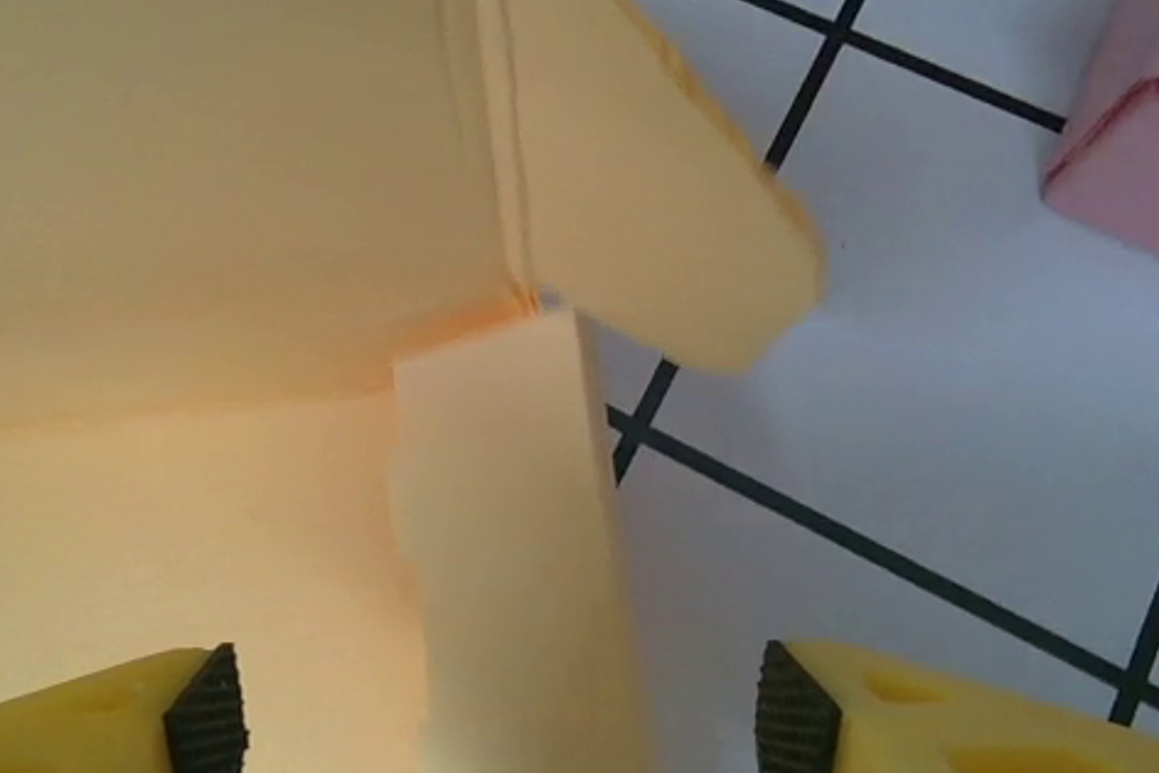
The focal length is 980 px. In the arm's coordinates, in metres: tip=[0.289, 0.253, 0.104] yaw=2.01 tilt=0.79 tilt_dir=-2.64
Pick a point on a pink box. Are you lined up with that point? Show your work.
Pink box: at (1157, 166)
Spot straight below the gripper: (519, 685)
Gap right in the picture ≈ 0.117 m
Gap up in the picture ≈ 0.087 m
Picture right, in the arm's axes = (cos(yaw), sin(yaw)) = (cos(2.01), sin(2.01)) = (-0.425, 0.905)
Picture up, in the arm's axes = (-sin(yaw), cos(yaw)) = (-0.905, -0.425)
Move = gap right × picture right + gap up × picture up = 0.117 × (-0.425, 0.905) + 0.087 × (-0.905, -0.425) = (-0.128, 0.069) m
Target = tip + move = (0.289, 0.253) + (-0.128, 0.069) = (0.161, 0.322) m
Length of the move = √((-0.128)² + 0.069²) = 0.145 m
Lined up (within 0.02 m)? 0.145 ≥ 0.02, so no
